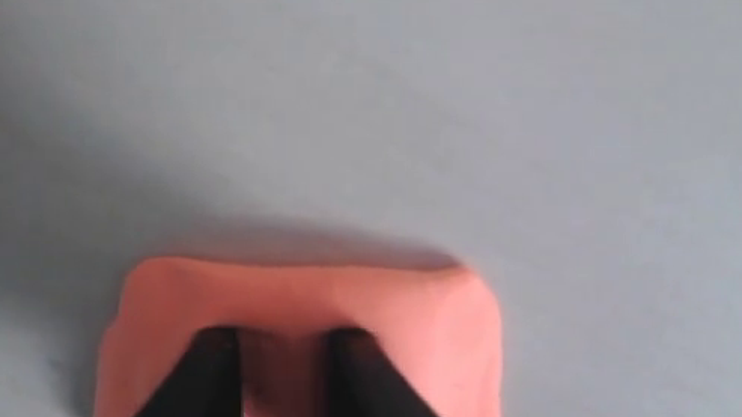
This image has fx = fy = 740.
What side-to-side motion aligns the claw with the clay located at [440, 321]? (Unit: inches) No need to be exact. Right by 1 inch
